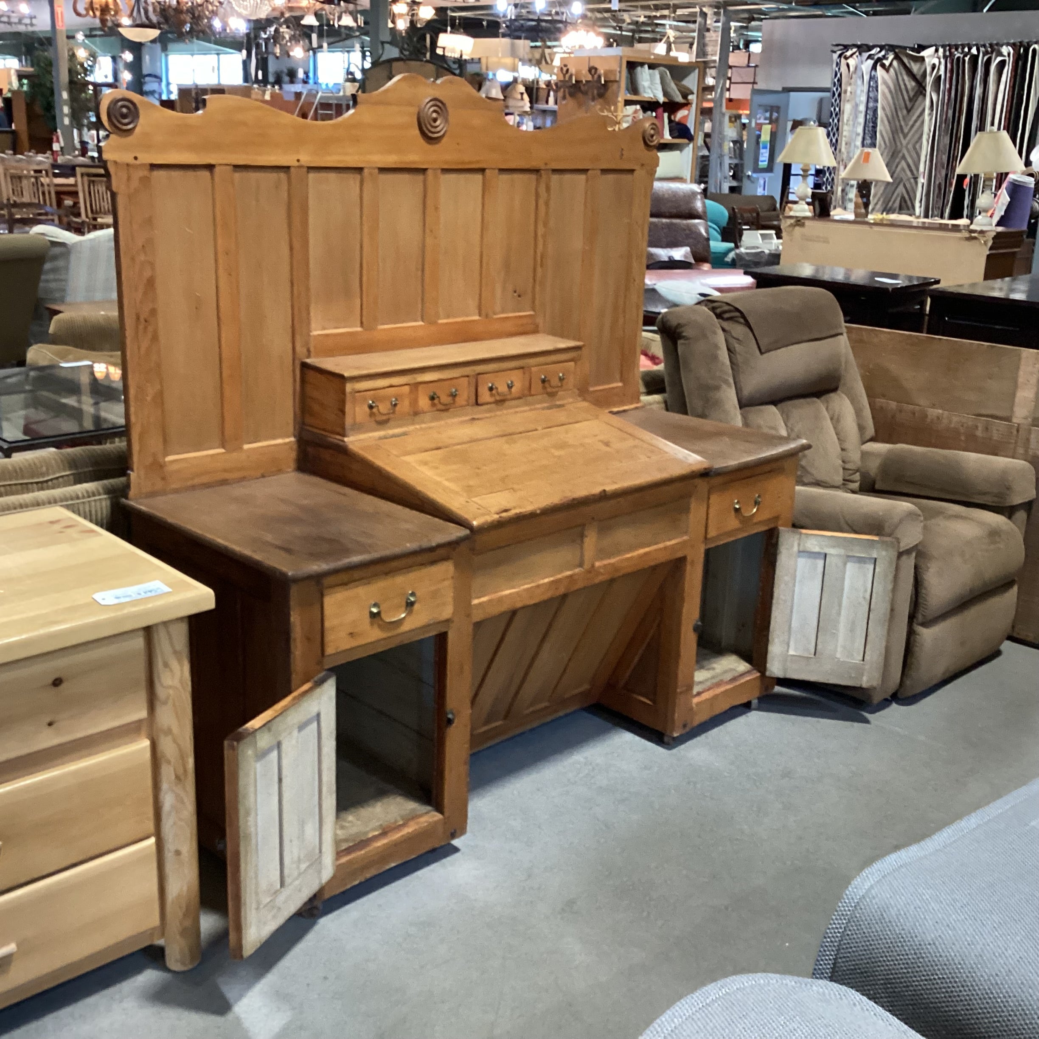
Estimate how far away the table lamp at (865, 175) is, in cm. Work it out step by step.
Endpoints: (875, 148), (855, 218)
Real size ≈ 42.3 cm
Apparent size = √((875 − 855)² + (218 − 148)²) = 73 px
Focal length ≈ 1150 px
Depth = focal length × real size / apparent size = 1150 × 42.3 / 73 = 666.4 cm
